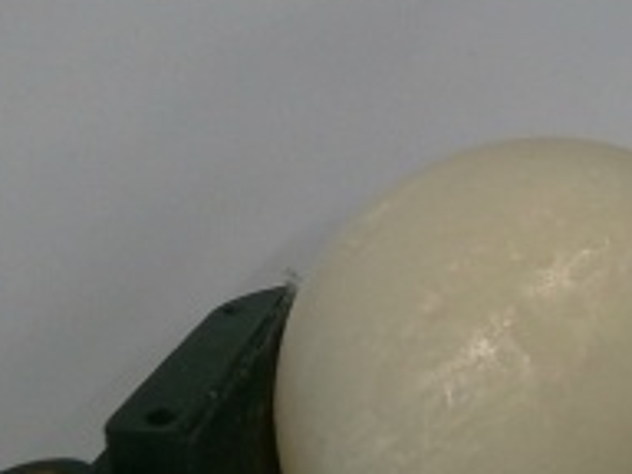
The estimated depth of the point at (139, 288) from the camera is 13 cm.
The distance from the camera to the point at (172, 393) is 8 cm.
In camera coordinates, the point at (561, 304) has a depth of 7 cm.
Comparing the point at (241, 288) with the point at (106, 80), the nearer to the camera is the point at (241, 288).
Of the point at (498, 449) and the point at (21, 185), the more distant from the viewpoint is the point at (21, 185).
